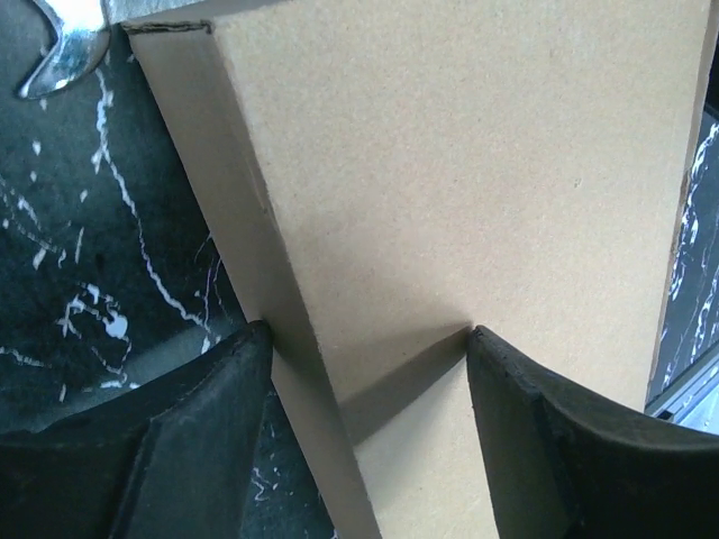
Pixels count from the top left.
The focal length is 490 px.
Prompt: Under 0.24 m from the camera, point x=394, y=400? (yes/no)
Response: Yes.

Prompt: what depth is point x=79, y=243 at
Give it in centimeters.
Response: 13.1

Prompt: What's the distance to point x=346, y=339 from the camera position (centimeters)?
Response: 12.3

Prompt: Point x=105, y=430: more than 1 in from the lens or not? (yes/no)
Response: Yes.

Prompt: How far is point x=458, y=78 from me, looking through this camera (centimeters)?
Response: 11.7

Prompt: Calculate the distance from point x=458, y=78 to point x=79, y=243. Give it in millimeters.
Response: 107

